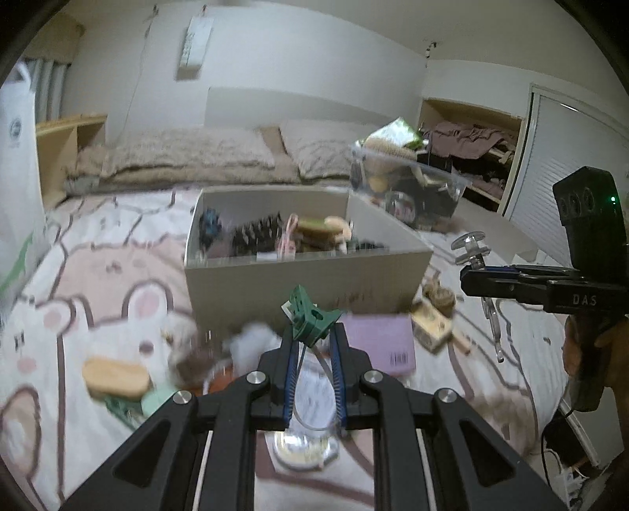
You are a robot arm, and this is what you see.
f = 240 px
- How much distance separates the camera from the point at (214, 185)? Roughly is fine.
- 78 centimetres
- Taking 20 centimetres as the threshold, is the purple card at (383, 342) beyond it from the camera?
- yes
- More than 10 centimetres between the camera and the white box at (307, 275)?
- yes
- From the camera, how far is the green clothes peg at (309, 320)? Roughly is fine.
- 10 centimetres
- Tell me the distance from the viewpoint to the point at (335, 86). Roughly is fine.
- 111 centimetres
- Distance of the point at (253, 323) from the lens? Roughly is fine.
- 24 centimetres
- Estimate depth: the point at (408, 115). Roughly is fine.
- 138 centimetres
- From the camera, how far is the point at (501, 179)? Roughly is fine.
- 109 centimetres
